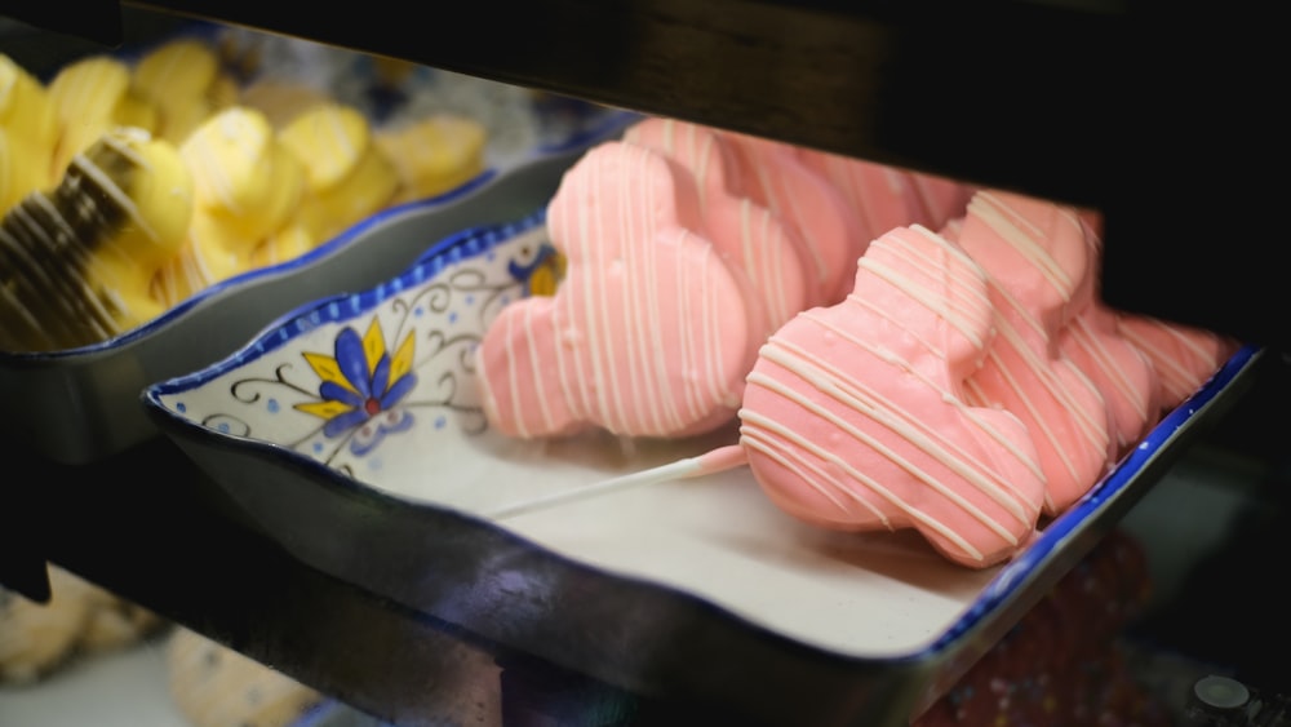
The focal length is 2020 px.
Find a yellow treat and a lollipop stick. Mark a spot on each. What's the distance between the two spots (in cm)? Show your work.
Yellow treat: pixel (145, 221), depth: about 68.7 cm
Lollipop stick: pixel (635, 481), depth: about 63.2 cm
Difference in the image plane: about 18.7 cm
Depth difference = 68.7 - 63.2 = 5.5 cm
Straight-line distance = sqrt(difference in the image plane^2 + depth difference^2) = sqrt(18.7^2 + 5.5^2) = 19.5 cm
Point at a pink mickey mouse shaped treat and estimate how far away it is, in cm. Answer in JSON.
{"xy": [895, 408], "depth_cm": 57.8}
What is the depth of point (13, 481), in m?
0.67
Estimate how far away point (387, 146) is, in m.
0.81
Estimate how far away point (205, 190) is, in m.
0.72
